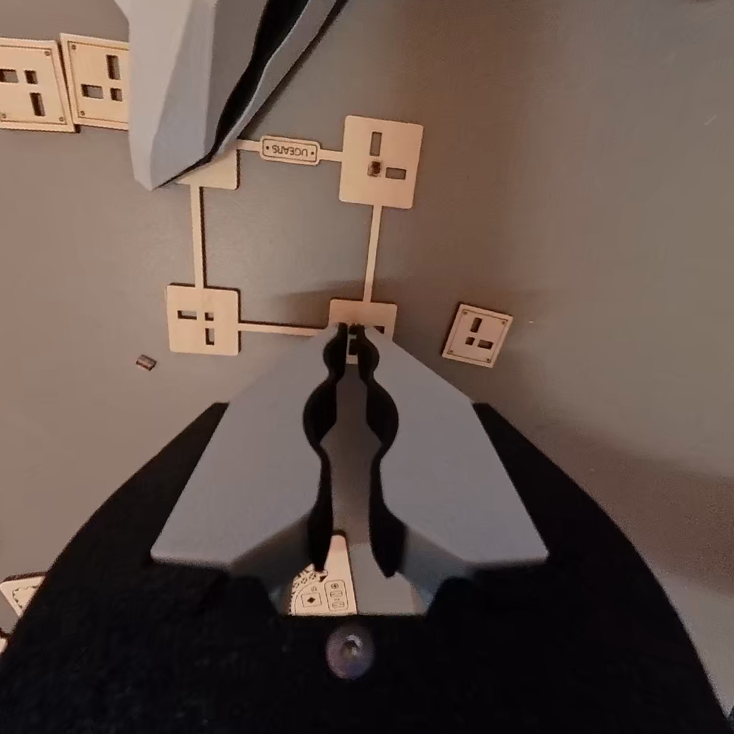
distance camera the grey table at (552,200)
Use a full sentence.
The z-distance from the camera to the grey table at (552,200) is 0.149 meters.

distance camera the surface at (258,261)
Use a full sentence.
The z-distance from the camera to the surface at (258,261) is 0.146 meters.

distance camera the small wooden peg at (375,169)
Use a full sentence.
The z-distance from the camera to the small wooden peg at (375,169) is 0.134 meters.

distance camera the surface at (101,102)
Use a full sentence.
The z-distance from the camera to the surface at (101,102) is 0.121 meters.

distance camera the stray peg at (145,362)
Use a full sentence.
The z-distance from the camera to the stray peg at (145,362) is 0.153 meters.

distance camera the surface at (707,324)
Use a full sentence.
The z-distance from the camera to the surface at (707,324) is 0.175 meters.

